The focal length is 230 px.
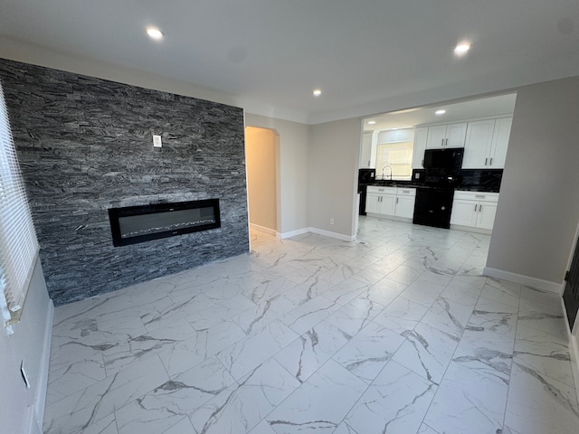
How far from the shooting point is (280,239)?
460 cm

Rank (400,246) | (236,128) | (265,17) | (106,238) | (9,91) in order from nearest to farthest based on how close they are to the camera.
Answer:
1. (265,17)
2. (9,91)
3. (106,238)
4. (236,128)
5. (400,246)

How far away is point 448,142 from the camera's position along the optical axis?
524 centimetres

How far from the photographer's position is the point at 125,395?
142 centimetres

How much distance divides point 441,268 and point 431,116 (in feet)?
10.5

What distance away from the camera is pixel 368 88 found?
3039 millimetres

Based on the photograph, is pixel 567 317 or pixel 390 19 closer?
pixel 390 19

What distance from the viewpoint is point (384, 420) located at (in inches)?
50.0

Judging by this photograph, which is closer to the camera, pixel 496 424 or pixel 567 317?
pixel 496 424

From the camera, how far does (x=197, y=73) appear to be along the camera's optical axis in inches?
102

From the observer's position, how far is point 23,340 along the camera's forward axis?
4.21 feet

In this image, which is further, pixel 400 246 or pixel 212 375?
pixel 400 246

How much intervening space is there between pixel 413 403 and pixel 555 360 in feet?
4.07

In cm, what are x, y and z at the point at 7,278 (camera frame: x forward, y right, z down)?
(117, -145, 32)

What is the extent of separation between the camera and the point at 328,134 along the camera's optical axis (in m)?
4.43

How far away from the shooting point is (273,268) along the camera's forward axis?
10.6 ft

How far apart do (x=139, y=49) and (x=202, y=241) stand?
7.44 feet

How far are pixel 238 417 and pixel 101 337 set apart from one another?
1.44 m

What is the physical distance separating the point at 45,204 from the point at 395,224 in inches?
243

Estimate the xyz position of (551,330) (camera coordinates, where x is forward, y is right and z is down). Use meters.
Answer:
(1.96, 2.26, 0.98)

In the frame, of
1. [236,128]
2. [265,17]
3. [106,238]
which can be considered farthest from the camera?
[236,128]

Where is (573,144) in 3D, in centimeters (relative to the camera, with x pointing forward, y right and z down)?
(230, 287, -74)

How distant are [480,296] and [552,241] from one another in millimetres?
994
